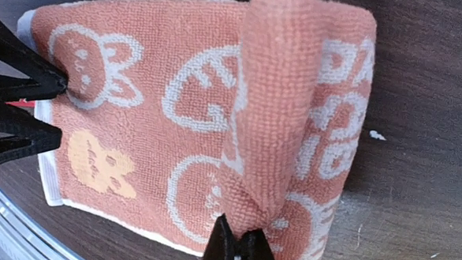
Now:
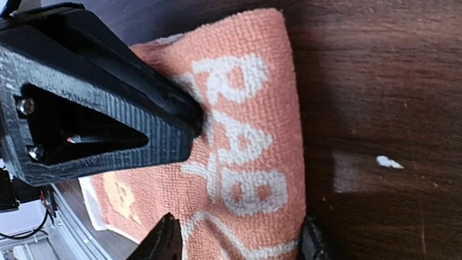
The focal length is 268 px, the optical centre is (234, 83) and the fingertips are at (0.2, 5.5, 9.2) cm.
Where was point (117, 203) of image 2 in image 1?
[86, 174]
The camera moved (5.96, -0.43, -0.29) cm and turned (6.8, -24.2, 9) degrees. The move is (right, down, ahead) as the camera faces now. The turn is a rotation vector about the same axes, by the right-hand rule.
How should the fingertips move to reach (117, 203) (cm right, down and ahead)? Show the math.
In image 1: (86, 174)
Lens distortion: large, but it has little effect on this depth
Corrected for the turn = (86, 174) rotated by (-6.8, 24.2, -9) degrees = (225, 211)
Shift in x = 225 − 117 = 108 px
Pixels from centre = 225 − 234 = -9 px
Depth = (focal length × move right − pixels from centre × move ahead) / shift = (268 × 5.96 − (-9) × (-0.29)) / 108 = (1597.28 − 2.61) / 108 = 1594.67 / 108 = 14.8 cm
Right of the camera ≈ -7.4 cm
Down from the camera ≈ 7.6 cm
From the fingertips = (right, down, depth) − fingertips = (-7.4, 7.6, 14.8) − (0.2, 5.5, 9.2) = (-7.6, 2.1, 5.6) cm
Would the fingertips close on that exact spot? no
